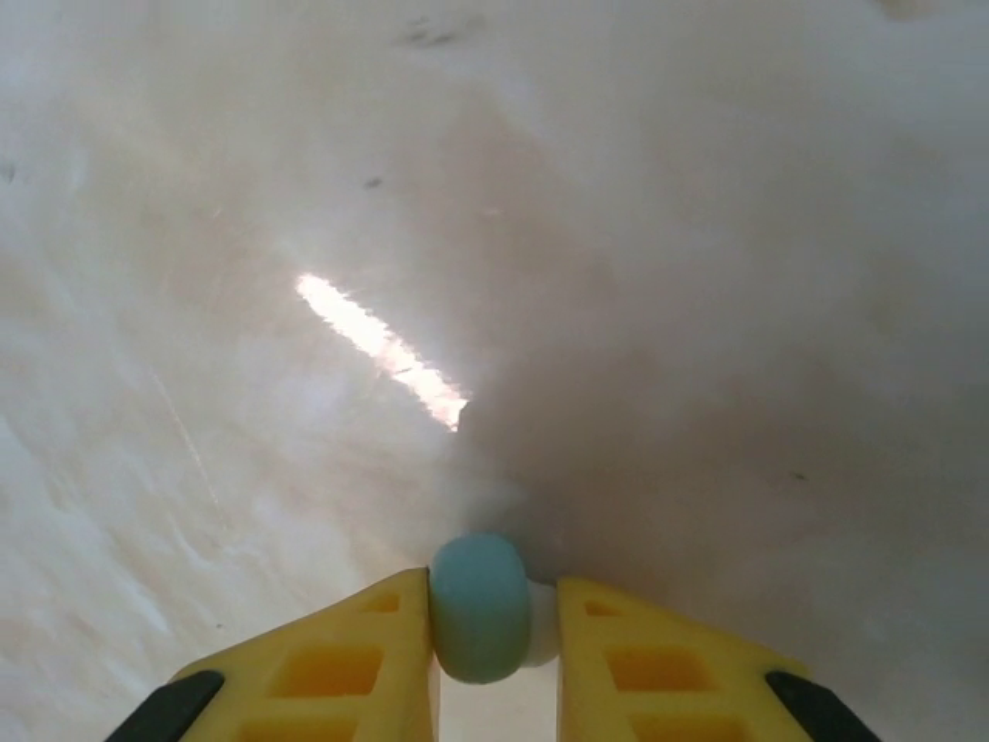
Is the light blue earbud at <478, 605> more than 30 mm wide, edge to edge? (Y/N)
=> N
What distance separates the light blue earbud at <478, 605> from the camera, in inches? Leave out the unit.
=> 3.2
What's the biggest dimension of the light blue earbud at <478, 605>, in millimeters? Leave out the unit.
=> 20
